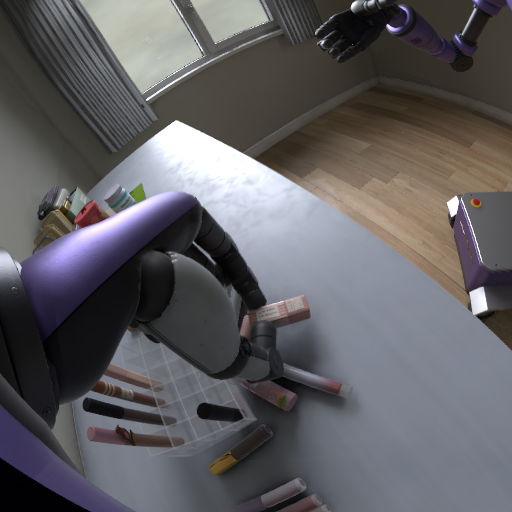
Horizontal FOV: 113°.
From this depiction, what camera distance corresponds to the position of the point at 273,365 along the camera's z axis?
0.691 ft

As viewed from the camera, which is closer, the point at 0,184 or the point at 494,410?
the point at 494,410

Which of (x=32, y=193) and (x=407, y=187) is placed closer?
(x=32, y=193)

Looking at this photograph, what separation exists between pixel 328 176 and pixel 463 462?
63.92 inches

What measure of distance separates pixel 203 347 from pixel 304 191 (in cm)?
33.7

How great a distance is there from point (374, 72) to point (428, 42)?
2008 millimetres

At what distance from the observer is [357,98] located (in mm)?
2084

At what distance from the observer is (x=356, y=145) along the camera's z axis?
1.649 metres

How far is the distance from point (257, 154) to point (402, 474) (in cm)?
217.6

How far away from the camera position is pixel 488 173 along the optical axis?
3.471 feet

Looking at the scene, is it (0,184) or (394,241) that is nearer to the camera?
(0,184)

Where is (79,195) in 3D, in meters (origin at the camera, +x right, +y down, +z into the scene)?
(-0.621, -0.213, 0.748)

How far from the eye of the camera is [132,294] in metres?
0.105

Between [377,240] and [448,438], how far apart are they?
24.8 cm

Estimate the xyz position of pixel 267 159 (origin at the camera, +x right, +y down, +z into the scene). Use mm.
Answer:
(92, -768, 1967)

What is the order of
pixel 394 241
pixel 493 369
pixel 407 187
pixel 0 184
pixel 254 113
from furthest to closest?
pixel 254 113 → pixel 407 187 → pixel 394 241 → pixel 0 184 → pixel 493 369

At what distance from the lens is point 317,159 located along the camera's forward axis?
171.7cm

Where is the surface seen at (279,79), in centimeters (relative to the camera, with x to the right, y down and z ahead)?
(18.8, -141.3, 173.9)

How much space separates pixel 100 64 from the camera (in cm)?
104.0

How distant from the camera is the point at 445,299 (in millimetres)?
229

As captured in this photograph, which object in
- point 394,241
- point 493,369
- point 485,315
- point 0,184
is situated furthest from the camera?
point 394,241

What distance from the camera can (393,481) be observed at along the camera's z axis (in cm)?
14.9

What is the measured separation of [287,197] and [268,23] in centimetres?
199.5
